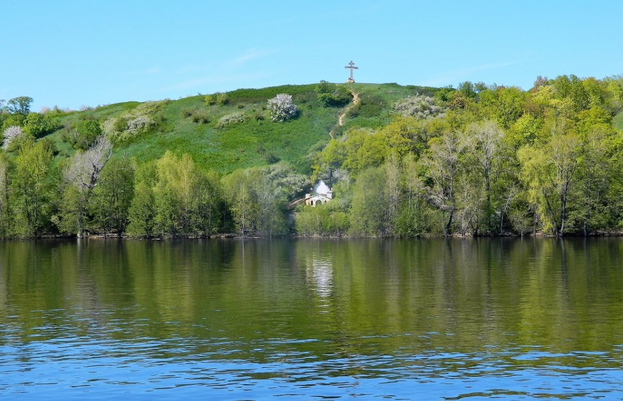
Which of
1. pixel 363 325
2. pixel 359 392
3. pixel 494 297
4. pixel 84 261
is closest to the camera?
pixel 359 392

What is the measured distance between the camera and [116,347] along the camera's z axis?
30.5 metres

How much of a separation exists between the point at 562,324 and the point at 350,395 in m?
15.8

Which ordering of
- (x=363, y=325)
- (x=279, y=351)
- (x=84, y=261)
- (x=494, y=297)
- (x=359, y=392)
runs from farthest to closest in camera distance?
(x=84, y=261), (x=494, y=297), (x=363, y=325), (x=279, y=351), (x=359, y=392)

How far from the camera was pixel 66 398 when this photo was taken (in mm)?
22704

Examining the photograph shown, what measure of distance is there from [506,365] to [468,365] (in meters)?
1.31

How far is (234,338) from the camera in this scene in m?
32.0

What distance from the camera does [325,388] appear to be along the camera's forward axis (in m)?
23.5

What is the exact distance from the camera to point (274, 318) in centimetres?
3748

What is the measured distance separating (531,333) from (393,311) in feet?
28.7

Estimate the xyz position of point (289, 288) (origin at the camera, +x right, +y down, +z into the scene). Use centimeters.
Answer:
(-154, 600, 5120)

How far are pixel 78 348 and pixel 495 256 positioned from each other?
54440 mm

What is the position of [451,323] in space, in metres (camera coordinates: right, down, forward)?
(6.65, 5.82, 35.48)

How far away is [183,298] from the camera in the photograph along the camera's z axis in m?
45.8

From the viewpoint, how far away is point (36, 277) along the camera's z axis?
59.3 meters

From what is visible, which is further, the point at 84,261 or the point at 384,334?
the point at 84,261

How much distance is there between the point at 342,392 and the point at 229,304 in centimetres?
2047

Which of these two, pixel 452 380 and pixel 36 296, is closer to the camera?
pixel 452 380

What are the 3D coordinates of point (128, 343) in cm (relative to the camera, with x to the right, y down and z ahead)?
(-770, 601, 3136)

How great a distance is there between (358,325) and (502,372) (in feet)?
35.0

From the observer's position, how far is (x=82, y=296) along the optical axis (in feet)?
155

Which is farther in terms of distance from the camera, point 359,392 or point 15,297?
point 15,297

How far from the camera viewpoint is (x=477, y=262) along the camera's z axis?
69.3 meters
